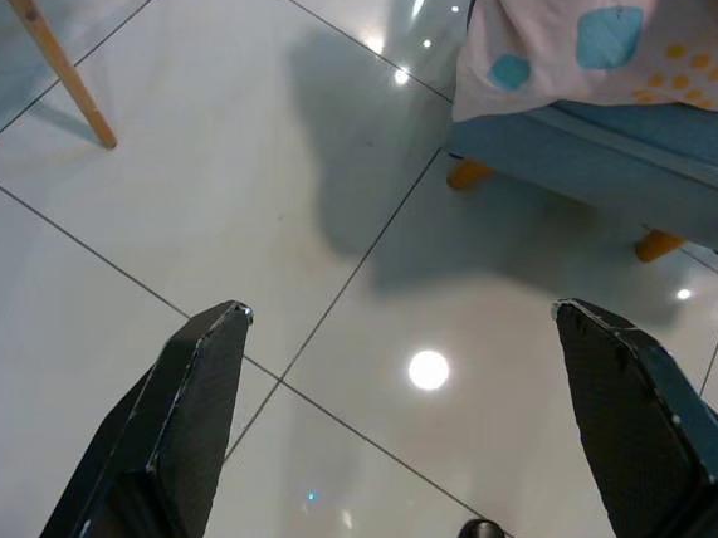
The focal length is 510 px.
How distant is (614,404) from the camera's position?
85 millimetres

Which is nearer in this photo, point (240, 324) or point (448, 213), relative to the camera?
point (240, 324)

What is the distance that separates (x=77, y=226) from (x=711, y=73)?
0.86 metres

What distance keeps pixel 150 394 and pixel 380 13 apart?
42.65 inches

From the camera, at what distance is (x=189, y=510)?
80 millimetres

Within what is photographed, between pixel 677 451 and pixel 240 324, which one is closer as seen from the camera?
pixel 677 451

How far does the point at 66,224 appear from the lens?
0.82 m

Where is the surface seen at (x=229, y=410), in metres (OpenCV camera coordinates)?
(-0.026, 0.028, 0.103)

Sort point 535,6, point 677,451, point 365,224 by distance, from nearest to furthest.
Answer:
point 677,451, point 535,6, point 365,224

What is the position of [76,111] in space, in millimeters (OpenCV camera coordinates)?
(-484, -271, 875)

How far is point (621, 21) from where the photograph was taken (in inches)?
17.12

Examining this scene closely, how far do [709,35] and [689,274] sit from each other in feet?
2.05

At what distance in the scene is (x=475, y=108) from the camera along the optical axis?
1.754 ft

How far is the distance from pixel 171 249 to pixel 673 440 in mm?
833

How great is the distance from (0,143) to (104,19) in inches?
11.47

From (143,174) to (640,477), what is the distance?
2.951 feet

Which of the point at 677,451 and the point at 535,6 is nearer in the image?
the point at 677,451

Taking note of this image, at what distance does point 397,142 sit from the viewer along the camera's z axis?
3.058 feet

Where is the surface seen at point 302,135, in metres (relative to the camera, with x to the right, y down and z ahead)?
(-0.100, -0.242, 0.911)

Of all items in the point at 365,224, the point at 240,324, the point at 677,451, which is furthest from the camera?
the point at 365,224

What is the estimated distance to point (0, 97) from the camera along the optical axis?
86.8 cm

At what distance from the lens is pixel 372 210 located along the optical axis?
2.913 ft

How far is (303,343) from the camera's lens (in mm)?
804
